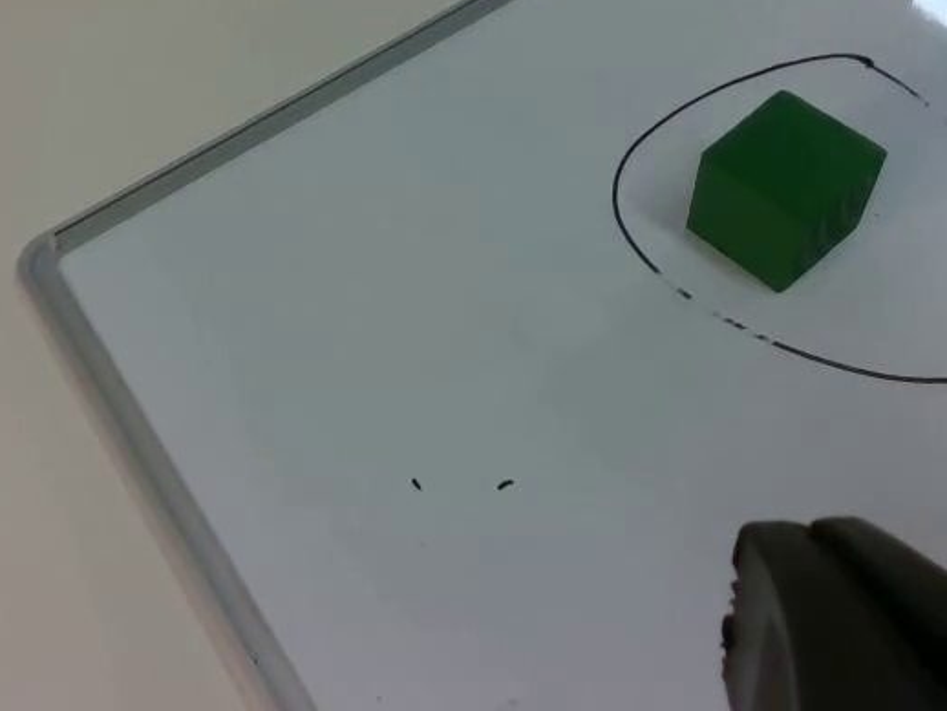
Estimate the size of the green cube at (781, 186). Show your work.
True size: about 6.7 cm
Endpoints: (730, 258), (832, 117)
Size in pixels = sqrt((832 - 730)^2 + (258 - 117)^2) = 174 px
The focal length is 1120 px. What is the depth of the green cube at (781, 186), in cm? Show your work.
Depth = focal length * true size / size in pixels = 1120 * 6.7 / 174 = 43.1 cm
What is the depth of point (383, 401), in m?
0.458
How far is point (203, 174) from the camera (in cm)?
54.1
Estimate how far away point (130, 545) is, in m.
0.439
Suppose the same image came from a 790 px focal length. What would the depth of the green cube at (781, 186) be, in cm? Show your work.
Depth = focal length * true size / size in pixels = 790 * 6.7 / 174 = 30.4 cm
